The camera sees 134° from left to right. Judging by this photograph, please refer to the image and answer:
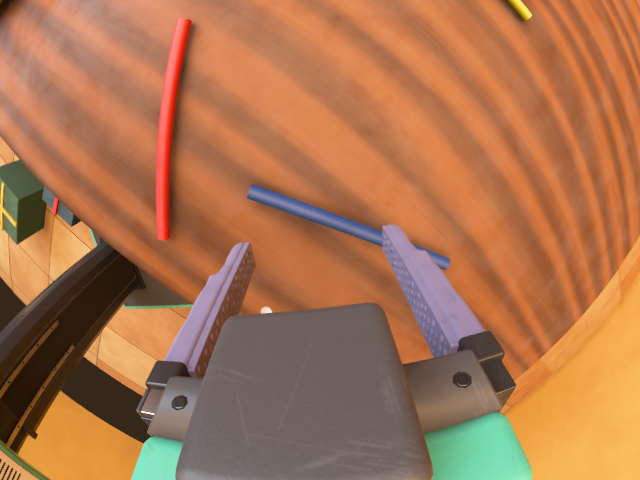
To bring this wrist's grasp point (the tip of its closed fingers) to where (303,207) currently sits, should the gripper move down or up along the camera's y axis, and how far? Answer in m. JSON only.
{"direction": "up", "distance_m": 0.028}

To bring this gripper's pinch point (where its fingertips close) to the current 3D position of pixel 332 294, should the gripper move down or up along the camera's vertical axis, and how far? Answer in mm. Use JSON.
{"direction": "down", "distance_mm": 46}

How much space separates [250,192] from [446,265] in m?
0.17

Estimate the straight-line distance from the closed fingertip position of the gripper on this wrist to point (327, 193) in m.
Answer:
0.06

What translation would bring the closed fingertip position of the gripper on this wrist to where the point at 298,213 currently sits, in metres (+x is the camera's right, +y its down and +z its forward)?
(-0.014, -0.023, 0.033)

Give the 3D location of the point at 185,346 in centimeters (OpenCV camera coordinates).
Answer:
(-4.8, 3.8, 8.4)

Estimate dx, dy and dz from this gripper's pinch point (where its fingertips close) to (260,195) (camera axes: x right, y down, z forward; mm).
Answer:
(-42, -36, 27)

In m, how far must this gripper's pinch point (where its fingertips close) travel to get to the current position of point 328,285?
0.08

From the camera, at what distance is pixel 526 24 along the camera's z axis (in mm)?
140

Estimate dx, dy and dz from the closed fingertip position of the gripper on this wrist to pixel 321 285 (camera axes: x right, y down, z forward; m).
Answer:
(0.003, 0.037, 0.074)

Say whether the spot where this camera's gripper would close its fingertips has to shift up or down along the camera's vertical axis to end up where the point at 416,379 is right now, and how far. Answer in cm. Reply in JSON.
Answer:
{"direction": "down", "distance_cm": 2.8}

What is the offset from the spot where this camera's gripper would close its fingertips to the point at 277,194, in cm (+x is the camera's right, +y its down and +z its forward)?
(-3.0, -3.7, 3.0)

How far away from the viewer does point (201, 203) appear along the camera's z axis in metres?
0.21

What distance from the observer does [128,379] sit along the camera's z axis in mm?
1435

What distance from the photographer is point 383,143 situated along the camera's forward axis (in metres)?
0.19

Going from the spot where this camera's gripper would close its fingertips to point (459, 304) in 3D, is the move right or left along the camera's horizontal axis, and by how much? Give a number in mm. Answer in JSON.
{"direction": "right", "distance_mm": 52}

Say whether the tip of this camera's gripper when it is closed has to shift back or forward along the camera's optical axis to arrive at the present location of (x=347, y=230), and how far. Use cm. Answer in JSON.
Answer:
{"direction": "forward", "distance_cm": 4.0}

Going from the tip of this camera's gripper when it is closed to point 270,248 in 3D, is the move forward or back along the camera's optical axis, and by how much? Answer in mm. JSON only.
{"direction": "forward", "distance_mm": 57}
